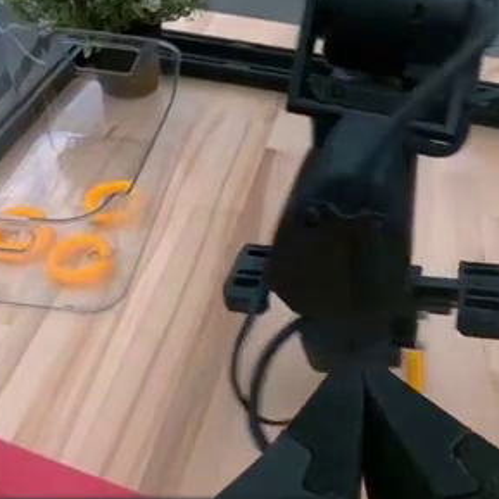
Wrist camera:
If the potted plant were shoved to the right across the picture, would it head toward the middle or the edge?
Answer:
the middle
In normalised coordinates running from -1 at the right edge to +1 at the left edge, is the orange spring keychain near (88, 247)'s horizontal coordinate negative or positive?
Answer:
positive
